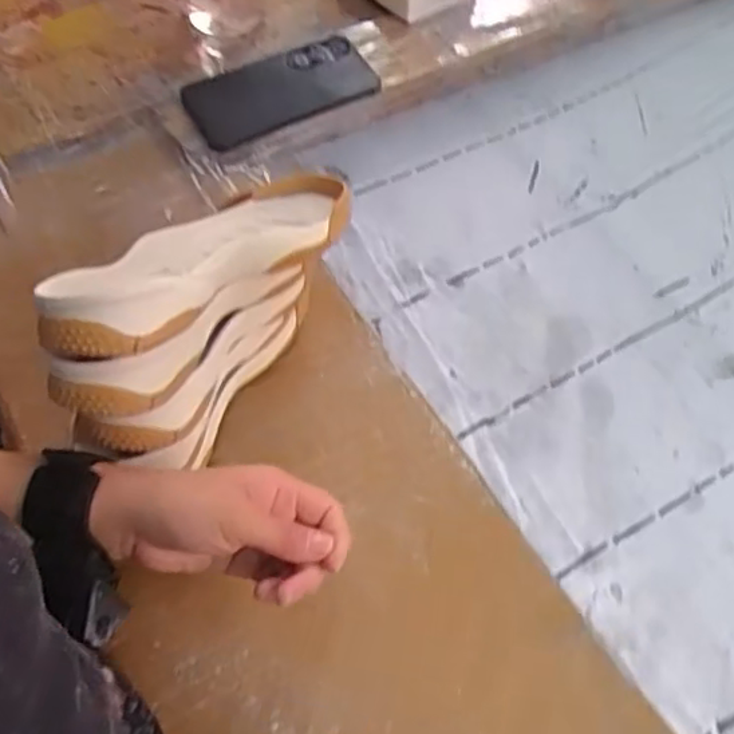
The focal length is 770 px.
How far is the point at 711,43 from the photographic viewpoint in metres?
0.838

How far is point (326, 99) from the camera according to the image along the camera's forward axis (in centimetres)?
67.8

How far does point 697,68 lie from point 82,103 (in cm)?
62.5

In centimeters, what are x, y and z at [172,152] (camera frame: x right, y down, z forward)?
(-17.0, -18.8, 67.0)

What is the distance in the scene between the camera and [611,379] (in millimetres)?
613

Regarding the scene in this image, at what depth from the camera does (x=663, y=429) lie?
1.927 feet

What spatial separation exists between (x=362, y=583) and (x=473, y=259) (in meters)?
0.316

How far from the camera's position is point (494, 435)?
1.897ft

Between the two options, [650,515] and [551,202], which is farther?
[551,202]

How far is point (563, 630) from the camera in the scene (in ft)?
1.513

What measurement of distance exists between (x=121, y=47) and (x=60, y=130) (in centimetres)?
11.3

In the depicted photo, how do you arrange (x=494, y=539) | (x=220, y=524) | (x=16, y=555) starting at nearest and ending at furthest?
(x=16, y=555), (x=220, y=524), (x=494, y=539)

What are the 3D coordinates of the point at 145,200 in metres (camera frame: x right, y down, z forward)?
(-0.188, -0.141, 0.651)

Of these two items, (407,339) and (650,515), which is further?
(407,339)

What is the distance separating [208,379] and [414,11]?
475mm

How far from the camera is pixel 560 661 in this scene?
0.450 m

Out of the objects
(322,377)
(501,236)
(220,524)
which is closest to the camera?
(220,524)

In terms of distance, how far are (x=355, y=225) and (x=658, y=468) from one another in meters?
0.323

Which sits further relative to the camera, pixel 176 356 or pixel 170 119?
pixel 170 119

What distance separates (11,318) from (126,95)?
0.241 m

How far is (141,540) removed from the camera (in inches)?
15.47

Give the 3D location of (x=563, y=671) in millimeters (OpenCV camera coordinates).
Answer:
(114, 178, 447)

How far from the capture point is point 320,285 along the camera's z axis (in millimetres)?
588
